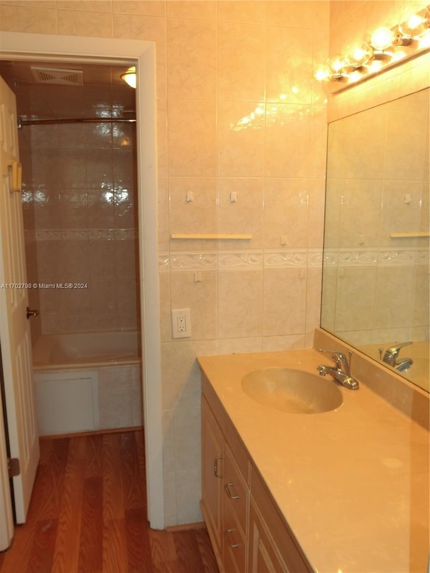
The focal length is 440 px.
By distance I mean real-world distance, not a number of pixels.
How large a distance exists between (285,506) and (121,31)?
176 cm

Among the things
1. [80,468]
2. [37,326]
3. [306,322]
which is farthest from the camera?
[37,326]

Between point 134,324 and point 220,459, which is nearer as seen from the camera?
point 220,459

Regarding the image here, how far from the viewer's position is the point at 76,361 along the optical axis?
3.12 meters

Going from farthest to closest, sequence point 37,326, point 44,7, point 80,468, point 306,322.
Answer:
point 37,326 → point 80,468 → point 306,322 → point 44,7

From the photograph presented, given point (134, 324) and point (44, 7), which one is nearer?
point (44, 7)

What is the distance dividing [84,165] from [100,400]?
193cm

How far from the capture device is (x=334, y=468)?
1.14m

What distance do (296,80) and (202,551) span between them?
84.8 inches

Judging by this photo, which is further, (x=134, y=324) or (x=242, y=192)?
(x=134, y=324)

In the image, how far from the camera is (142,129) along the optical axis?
1.79 m

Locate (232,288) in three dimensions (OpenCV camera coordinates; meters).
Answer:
(0.08, 0.01, 1.99)

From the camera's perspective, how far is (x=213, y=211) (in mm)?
1903

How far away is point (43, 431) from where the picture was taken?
3.04 m

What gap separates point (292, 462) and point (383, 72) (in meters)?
1.35

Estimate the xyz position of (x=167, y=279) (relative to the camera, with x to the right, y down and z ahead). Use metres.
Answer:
(-0.21, -0.03, 1.91)

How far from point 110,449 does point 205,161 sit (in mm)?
2028

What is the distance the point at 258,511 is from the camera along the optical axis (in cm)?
124

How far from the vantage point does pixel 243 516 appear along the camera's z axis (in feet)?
4.56

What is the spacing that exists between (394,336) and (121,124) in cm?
298

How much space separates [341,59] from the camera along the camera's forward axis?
5.76 feet

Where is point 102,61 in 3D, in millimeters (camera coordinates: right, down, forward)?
(-450, -901, 1748)

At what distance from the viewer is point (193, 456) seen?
211cm
